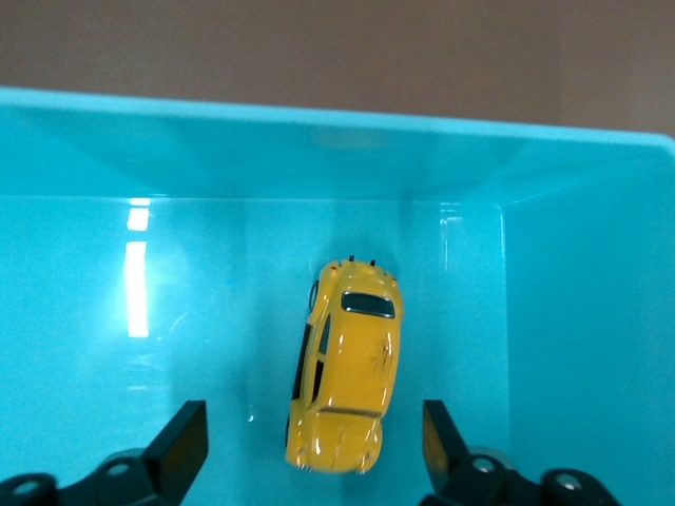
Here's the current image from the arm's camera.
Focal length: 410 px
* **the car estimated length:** 9.9 cm.
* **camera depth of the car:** 18.2 cm.
